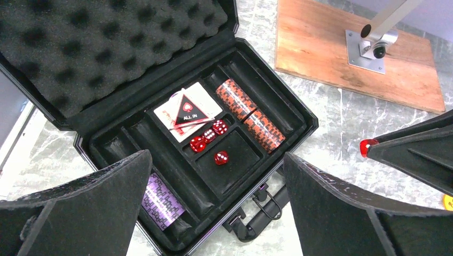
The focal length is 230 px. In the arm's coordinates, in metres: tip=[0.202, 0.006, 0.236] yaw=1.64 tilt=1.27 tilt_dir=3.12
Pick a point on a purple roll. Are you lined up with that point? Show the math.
Purple roll: pixel (160, 200)
Going straight down, the gripper lands at: (184, 191)
Offset right in the image ≈ -0.033 m
Offset up in the image ≈ -0.016 m
Image right, in the arm's axes = (cos(yaw), sin(yaw)) = (cos(1.64), sin(1.64)) = (-0.069, 0.998)
Image up, in the arm's axes = (-sin(yaw), cos(yaw)) = (-0.998, -0.069)
Move = offset right * image right + offset up * image up = -0.033 * (-0.069, 0.998) + (-0.016) * (-0.998, -0.069) = (0.018, -0.032) m
Target = tip + move = (0.202, 0.006) + (0.018, -0.032) = (0.220, -0.026) m
Length of the move = sqrt(0.018^2 + (-0.032)^2) = 0.037 m
Lined up (within 0.02 m)? 0.037 >= 0.02, so no
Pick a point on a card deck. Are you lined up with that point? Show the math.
Card deck: pixel (201, 96)
Going straight down, the gripper lands at: (184, 191)
Offset right in the image ≈ 0.016 m
Offset up in the image ≈ 0.152 m
Image right, in the arm's axes = (cos(yaw), sin(yaw)) = (cos(1.64), sin(1.64)) = (-0.069, 0.998)
Image up, in the arm's axes = (-sin(yaw), cos(yaw)) = (-0.998, -0.069)
Move = offset right * image right + offset up * image up = 0.016 * (-0.069, 0.998) + 0.152 * (-0.998, -0.069) = (-0.153, 0.005) m
Target = tip + move = (0.202, 0.006) + (-0.153, 0.005) = (0.049, 0.011) m
Length of the move = sqrt((-0.153)^2 + 0.005^2) = 0.153 m
Lined up (within 0.02 m)? 0.153 >= 0.02, so no
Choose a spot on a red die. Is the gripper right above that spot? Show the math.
Red die: pixel (364, 146)
Going straight down, the gripper lands at: (184, 191)
Offset right in the image ≈ 0.182 m
Offset up in the image ≈ 0.038 m
Image right, in the arm's axes = (cos(yaw), sin(yaw)) = (cos(1.64), sin(1.64)) = (-0.069, 0.998)
Image up, in the arm's axes = (-sin(yaw), cos(yaw)) = (-0.998, -0.069)
Move = offset right * image right + offset up * image up = 0.182 * (-0.069, 0.998) + 0.038 * (-0.998, -0.069) = (-0.050, 0.179) m
Target = tip + move = (0.202, 0.006) + (-0.050, 0.179) = (0.152, 0.185) m
Length of the move = sqrt((-0.050)^2 + 0.179^2) = 0.186 m
Lined up (within 0.02 m)? 0.186 >= 0.02, so no
